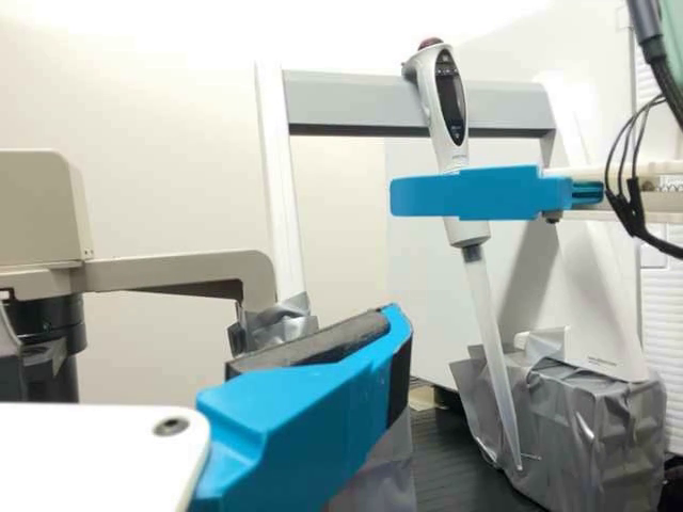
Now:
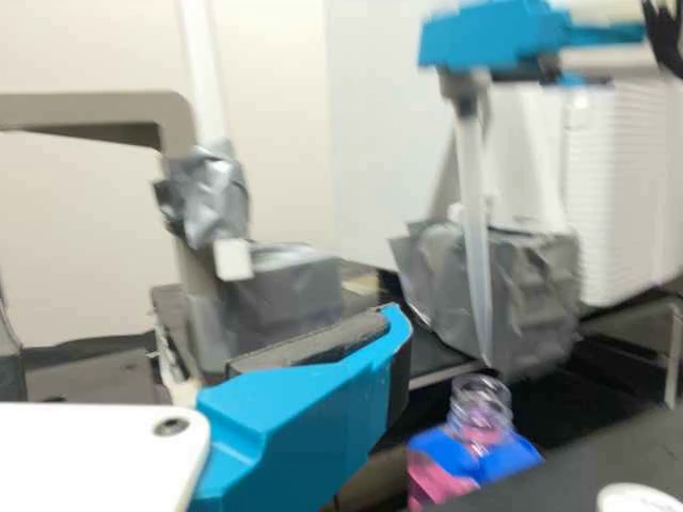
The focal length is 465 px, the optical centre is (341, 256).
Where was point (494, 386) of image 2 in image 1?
out of view
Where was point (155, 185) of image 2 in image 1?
[231, 329]
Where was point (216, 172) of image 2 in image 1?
[292, 327]
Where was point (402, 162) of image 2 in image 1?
[462, 280]
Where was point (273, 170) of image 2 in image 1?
[328, 266]
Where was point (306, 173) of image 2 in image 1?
[360, 269]
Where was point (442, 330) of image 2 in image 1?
[512, 472]
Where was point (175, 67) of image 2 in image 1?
[243, 175]
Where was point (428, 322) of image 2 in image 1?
[494, 458]
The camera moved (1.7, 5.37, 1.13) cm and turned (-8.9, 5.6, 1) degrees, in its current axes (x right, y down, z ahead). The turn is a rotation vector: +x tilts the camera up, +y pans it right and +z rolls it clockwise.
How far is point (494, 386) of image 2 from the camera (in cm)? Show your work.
In image 1: out of view, so can't triangulate
Depth by eye ≈ 32.1 cm
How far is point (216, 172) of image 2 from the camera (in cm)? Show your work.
In image 1: (292, 327)
Lens distortion: small
Corrected for the turn = (292, 327) rotated by (8.9, -5.6, -1) degrees = (247, 256)
Parallax in y = 256 − 172 = 84 px
Pixels from centre = 256 − 256 = 0 px
Depth = (focal length × move down − pixels from centre × move ahead) / parallax = (465 × 5.37 − 0 × 1.13) / 84 = (2497.05 − 0) / 84 = 2497.05 / 84 = 29.7 cm
